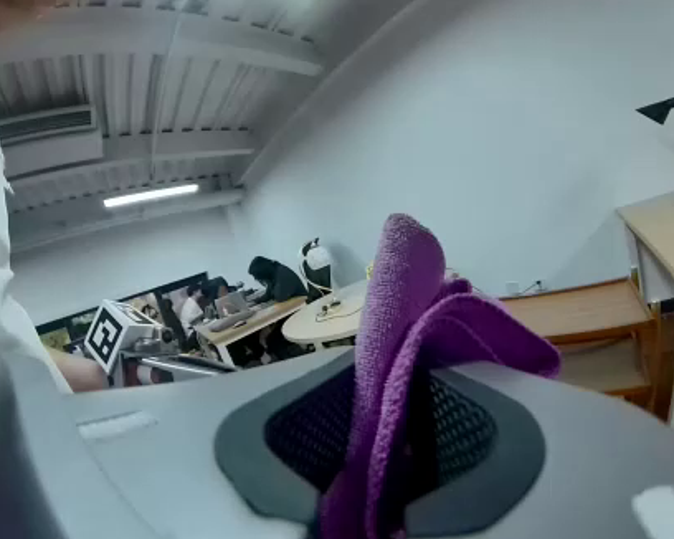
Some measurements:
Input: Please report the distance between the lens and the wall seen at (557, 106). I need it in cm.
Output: It's 81.2 cm away.
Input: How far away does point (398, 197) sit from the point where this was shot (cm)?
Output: It's about 189.0 cm away.
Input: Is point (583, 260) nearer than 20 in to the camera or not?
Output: no
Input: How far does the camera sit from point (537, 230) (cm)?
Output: I'd say 116.1 cm.
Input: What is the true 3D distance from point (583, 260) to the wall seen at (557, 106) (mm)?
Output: That's roughly 903 mm.
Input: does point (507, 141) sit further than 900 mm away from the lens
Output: yes
